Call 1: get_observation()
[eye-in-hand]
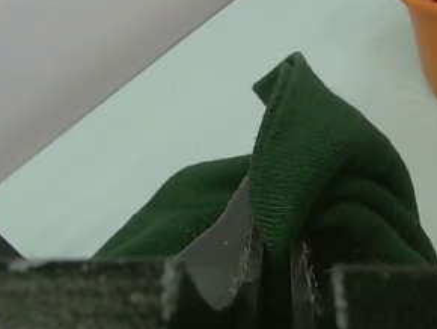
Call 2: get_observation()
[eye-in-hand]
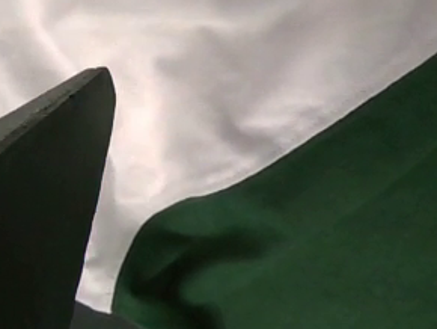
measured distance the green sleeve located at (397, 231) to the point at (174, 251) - 11.0 cm.
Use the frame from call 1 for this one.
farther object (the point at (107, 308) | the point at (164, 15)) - The point at (164, 15).
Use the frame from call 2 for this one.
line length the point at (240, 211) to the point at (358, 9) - 10.7 cm.
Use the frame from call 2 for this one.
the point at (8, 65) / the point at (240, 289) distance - 15.0 cm.
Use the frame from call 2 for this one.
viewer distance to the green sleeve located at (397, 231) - 23.9 cm.
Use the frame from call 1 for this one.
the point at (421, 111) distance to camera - 73.5 cm.
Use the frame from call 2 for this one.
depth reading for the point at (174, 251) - 29.4 cm.
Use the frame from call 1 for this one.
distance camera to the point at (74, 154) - 91.3 cm.
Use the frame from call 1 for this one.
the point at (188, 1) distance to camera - 113.7 cm.
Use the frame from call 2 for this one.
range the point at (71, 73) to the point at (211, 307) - 13.3 cm.
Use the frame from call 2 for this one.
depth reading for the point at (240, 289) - 28.8 cm.
